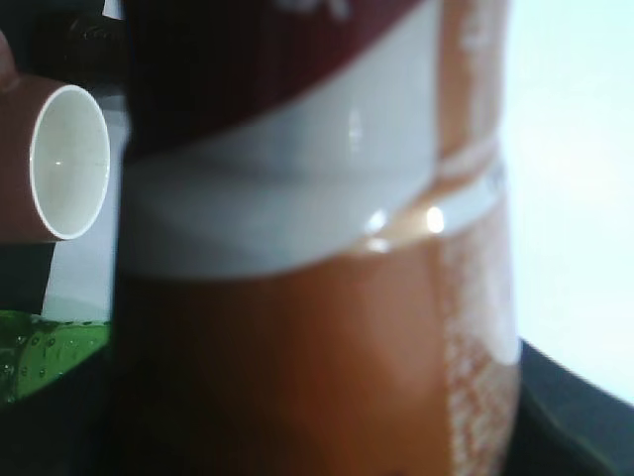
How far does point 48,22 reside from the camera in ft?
1.038
